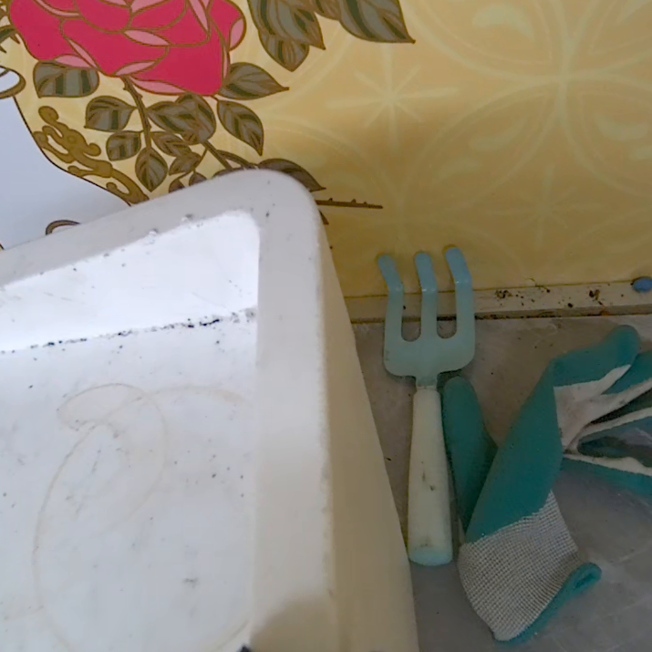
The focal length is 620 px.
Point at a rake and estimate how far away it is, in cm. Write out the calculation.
Position in the image: (430, 436)
Opposite edges: (423, 252), (445, 563)
Size in the image = √((445 - 423)² + (563 - 252)²) = 312 px
Real size ≈ 18.9 cm
Distance = focal length · real size / size in the image = 620 · 18.9 / 312 = 37.6 cm
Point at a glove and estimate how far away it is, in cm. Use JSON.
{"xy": [522, 494], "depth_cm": 31.9}
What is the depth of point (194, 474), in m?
0.15
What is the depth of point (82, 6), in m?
0.32
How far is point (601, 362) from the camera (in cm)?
34.9
